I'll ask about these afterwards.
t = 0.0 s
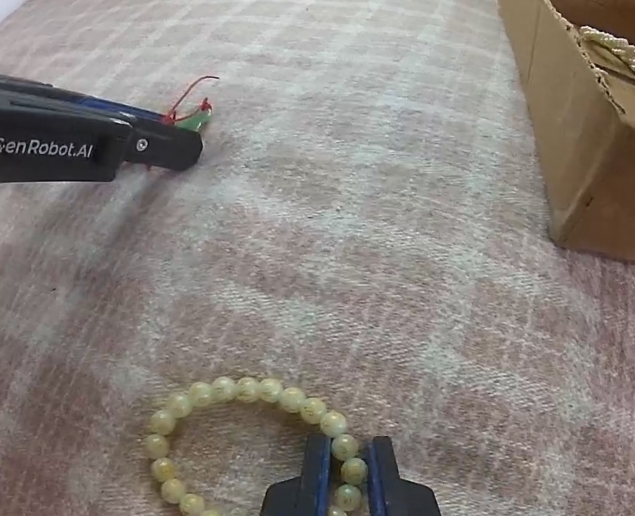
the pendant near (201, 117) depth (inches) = 7.9
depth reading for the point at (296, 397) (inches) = 4.8
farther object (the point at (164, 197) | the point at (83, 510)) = point at (164, 197)
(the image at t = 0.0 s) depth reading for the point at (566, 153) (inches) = 5.5
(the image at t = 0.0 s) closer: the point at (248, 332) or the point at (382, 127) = point at (248, 332)
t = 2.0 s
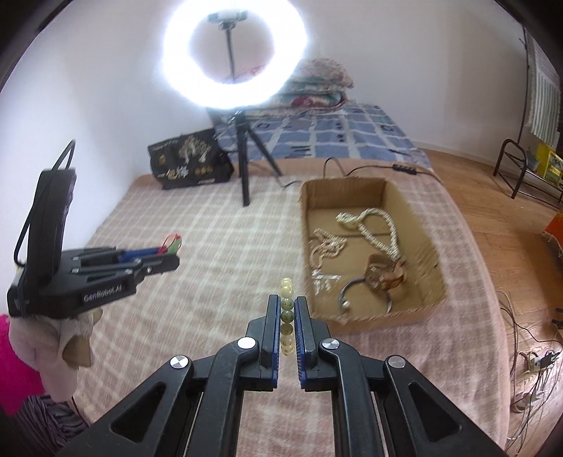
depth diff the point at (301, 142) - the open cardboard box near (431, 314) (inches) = 20.1
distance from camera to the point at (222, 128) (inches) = 40.4
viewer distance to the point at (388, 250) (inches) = 12.3
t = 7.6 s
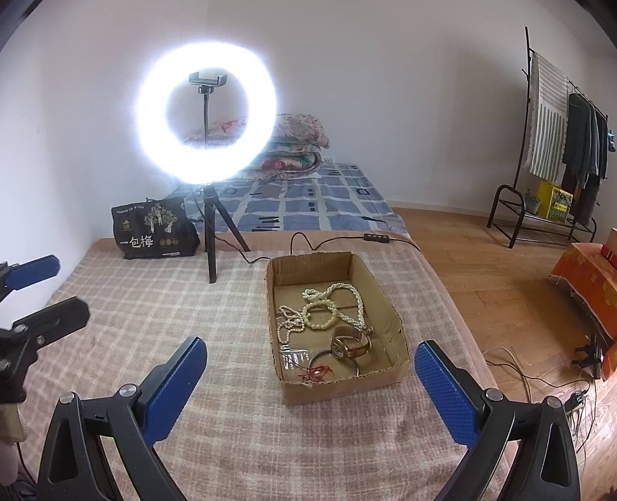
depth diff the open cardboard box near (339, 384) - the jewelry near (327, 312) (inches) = -6.7
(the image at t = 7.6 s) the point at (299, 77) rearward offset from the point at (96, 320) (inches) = 38.6
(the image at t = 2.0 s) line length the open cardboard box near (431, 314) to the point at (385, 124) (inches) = 39.3
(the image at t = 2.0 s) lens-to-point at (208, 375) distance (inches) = 2.5
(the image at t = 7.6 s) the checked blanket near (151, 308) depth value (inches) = 16.5
